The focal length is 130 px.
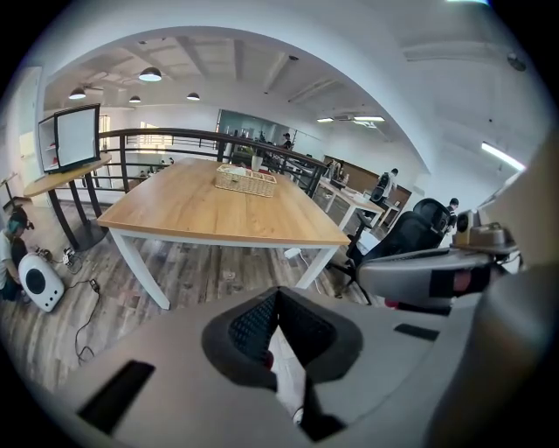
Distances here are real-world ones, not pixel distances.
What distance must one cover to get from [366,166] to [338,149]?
1.67 metres

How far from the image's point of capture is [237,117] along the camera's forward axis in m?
4.73

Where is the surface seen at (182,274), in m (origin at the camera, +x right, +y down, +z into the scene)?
(-0.764, 0.402, 0.878)

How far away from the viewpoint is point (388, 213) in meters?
3.55

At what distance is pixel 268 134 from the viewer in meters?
5.43

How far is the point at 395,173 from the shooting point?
2.88m

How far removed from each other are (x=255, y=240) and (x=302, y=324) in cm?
35.2

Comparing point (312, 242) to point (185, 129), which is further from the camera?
point (185, 129)

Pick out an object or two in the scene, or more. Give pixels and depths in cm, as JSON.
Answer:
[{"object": "holder", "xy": [246, 180], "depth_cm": 62.0}]

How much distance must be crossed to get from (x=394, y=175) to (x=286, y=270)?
3.99 m

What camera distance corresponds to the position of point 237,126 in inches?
197.13

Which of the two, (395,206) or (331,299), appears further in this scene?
(395,206)

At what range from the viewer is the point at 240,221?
0.44 meters

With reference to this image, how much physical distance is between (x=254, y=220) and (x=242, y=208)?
0.282 feet

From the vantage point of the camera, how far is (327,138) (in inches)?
213.68

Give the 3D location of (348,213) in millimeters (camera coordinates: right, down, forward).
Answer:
(866, -122, 1524)

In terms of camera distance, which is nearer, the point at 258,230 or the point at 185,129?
the point at 258,230

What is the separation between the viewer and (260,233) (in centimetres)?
42.7
